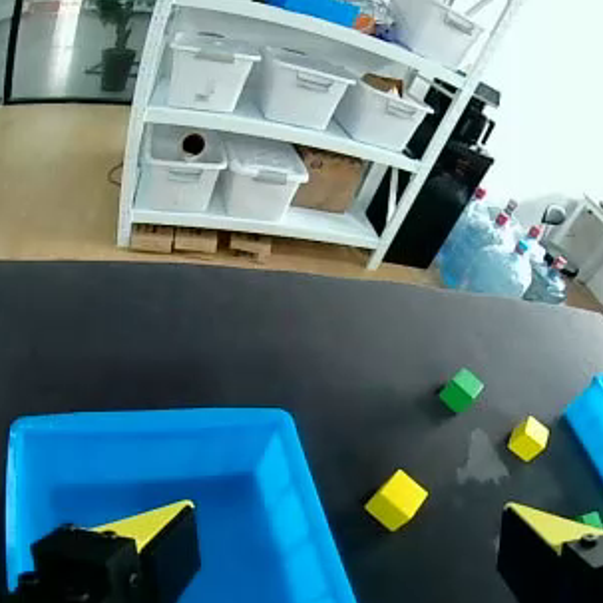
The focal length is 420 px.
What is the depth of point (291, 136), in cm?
126.5
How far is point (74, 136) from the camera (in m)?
1.780
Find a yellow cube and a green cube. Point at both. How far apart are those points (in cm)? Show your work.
Yellow cube: at (401, 496), depth ≈ 29.5 cm
Green cube: at (462, 389), depth ≈ 40.5 cm
Gap in the image plane ≈ 10.3 cm
Depth gap = 40.5 - 29.5 = 11.0 cm
Straight-line distance = √(gap in the image plane² + depth gap²) = √(10.3² + 11.0²) = 15.1 cm
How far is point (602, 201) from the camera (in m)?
2.512
